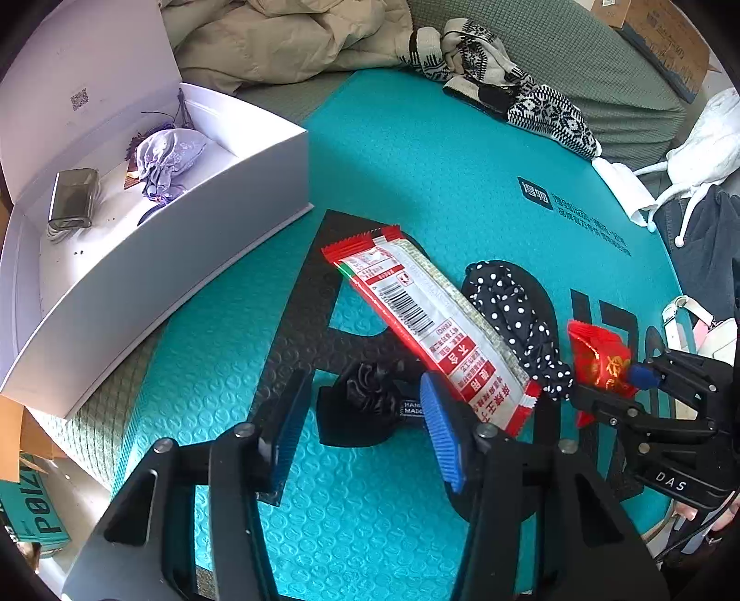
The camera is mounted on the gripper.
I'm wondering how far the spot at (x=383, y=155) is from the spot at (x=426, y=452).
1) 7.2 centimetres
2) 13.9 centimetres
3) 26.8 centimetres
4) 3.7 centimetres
3
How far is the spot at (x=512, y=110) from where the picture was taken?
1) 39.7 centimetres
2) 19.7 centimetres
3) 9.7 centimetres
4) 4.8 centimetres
1
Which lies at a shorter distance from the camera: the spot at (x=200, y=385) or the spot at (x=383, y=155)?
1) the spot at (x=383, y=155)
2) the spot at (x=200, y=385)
2
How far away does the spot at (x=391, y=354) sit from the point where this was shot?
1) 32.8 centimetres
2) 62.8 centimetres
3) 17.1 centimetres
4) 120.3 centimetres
3
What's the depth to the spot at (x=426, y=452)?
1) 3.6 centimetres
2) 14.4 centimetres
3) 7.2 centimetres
2
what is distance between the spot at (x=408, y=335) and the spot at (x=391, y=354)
2.0 centimetres
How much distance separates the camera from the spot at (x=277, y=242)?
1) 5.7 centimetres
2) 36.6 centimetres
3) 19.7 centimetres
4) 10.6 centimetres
3
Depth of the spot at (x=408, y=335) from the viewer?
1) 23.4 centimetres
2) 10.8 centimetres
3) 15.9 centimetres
3
